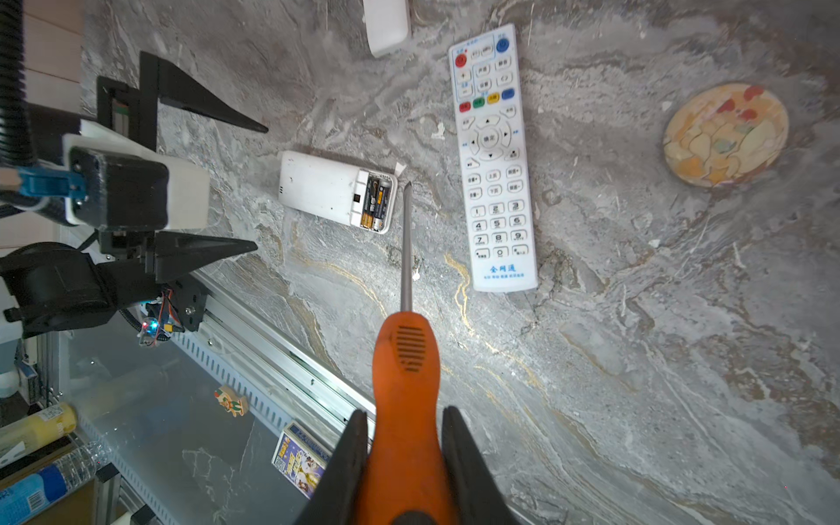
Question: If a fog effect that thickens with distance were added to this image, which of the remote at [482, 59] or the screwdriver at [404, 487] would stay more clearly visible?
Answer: the screwdriver

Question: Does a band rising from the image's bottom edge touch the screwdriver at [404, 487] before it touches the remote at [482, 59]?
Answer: yes

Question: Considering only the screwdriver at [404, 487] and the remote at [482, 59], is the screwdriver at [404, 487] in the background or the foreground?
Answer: the foreground

